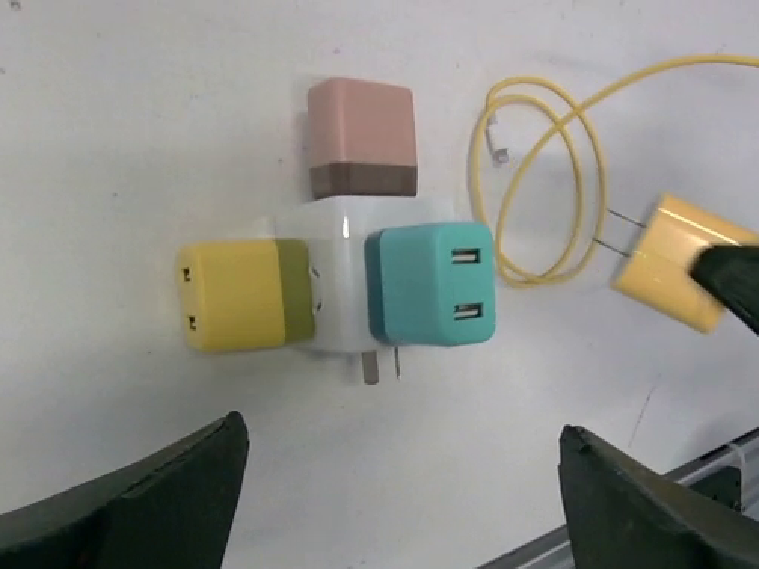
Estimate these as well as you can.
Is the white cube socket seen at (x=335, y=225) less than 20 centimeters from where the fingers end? Yes
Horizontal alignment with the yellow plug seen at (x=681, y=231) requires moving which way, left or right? Right
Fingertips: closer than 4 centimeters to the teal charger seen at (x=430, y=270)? No
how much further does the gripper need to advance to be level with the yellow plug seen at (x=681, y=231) Roughly 9.8 centimeters
